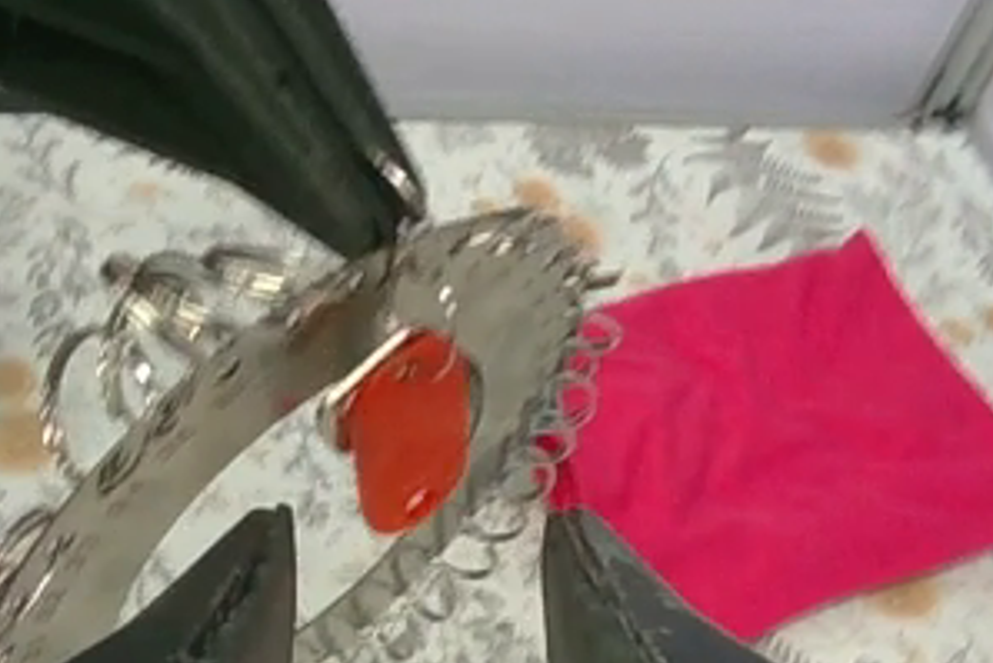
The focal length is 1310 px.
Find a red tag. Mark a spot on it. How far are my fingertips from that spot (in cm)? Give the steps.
Where the fingertips would meet: pixel (422, 534), depth ≈ 14.9 cm
Red tag: pixel (404, 414), depth ≈ 20.0 cm
Forward = object depth − fingertip depth = 20.0 − 14.9 = 5.1 cm
Right of the fingertips ≈ -0.3 cm
Down from the fingertips ≈ -1.2 cm
Distance = √(forward² + right² + down²) = √(5.1² + (-0.3)² + (-1.2)²) = 5.2 cm
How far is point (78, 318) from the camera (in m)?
0.693
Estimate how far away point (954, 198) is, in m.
0.911
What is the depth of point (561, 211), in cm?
82.5
